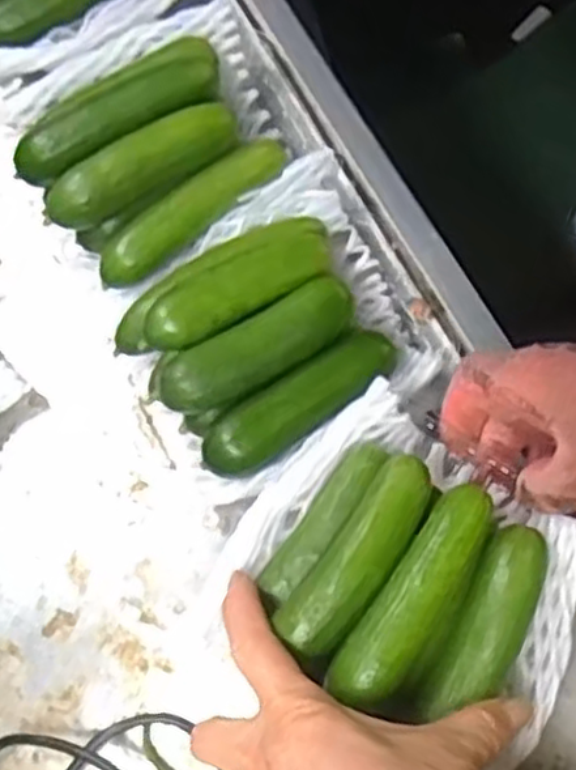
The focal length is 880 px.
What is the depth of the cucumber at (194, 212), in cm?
47.7
